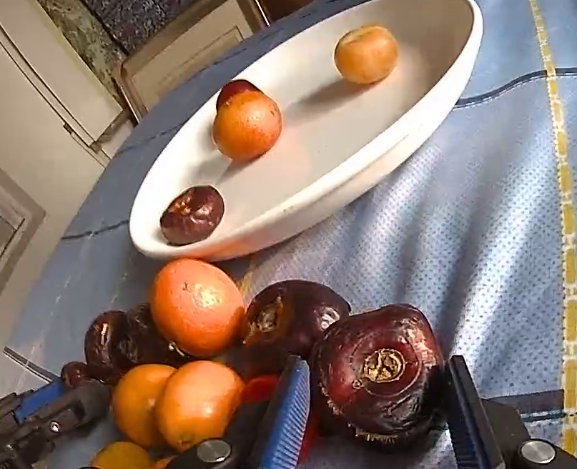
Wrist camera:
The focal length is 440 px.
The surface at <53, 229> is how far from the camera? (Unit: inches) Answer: 51 in
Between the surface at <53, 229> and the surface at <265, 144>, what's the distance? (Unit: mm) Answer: 1280 mm
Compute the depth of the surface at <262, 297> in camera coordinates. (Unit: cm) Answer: 17 cm
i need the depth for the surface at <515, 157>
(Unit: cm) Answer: 16 cm
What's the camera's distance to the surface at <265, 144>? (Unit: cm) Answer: 28 cm
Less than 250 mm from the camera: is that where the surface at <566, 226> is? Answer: yes
